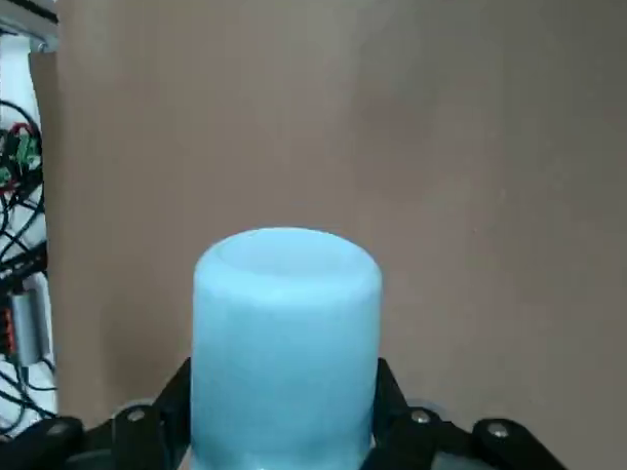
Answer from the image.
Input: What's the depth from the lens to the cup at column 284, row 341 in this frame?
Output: Roughly 9.7cm.
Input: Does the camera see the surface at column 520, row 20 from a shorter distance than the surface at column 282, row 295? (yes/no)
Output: no
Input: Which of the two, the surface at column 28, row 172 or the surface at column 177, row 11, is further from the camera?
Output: The surface at column 28, row 172 is more distant.
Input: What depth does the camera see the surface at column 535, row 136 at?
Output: It's 35.3cm away.
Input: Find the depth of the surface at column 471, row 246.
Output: Close to 38.0cm.
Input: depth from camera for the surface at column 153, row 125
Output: It's 42.9cm away.
